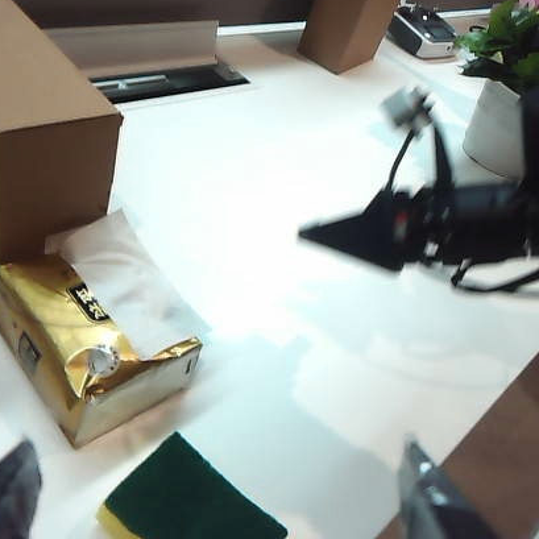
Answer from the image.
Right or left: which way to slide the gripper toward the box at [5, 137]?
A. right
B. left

B

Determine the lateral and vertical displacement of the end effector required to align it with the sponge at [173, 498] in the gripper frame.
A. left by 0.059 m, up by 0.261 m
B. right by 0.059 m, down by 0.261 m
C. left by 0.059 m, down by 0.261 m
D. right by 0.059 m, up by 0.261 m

C

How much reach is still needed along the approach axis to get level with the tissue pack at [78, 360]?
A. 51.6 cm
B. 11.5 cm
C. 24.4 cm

C

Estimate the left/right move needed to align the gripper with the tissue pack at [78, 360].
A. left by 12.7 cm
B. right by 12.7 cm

A

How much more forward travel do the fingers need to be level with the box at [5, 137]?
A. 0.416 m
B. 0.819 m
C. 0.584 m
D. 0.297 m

D

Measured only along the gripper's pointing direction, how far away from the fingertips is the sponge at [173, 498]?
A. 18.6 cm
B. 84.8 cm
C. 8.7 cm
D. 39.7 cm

A

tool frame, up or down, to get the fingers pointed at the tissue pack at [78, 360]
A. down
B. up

A

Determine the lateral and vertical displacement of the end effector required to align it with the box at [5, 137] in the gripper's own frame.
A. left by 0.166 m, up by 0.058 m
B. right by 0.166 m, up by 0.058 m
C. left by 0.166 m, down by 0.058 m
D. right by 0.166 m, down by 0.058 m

C

